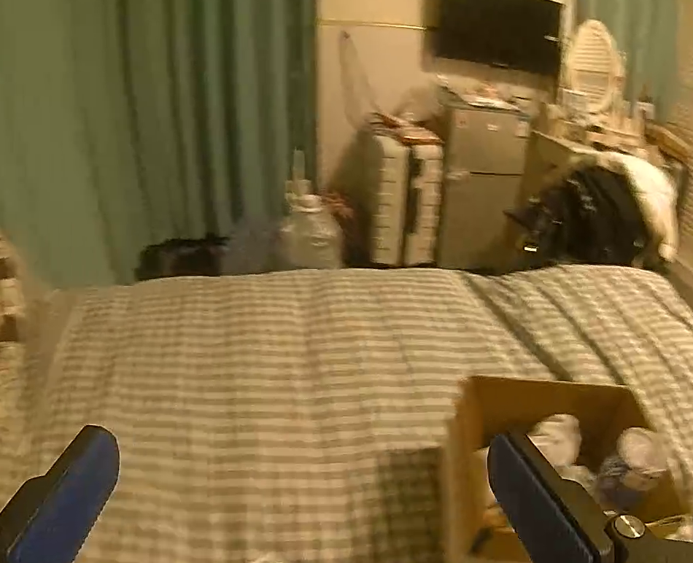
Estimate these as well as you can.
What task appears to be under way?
Possibly handling items in a box
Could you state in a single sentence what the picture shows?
A gripper is held over a bed with a checked cover in a cluttered bedroom, with a box of items near its right finger.
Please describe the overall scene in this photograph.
The photo shows a bedroom with a bed covered in checked fabric, on which an open cardboard box holding several items rests. Behind the bed are green curtains, a pale suitcase, a small refrigerator, a wall-mounted screen and a cluttered table with an oval mirror. Two dark gripper fingers are visible at the lower part of the image.
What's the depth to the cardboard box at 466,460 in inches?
14.1 inches
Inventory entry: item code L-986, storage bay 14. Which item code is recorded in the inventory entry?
L-986
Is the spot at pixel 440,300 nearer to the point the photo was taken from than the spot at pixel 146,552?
no
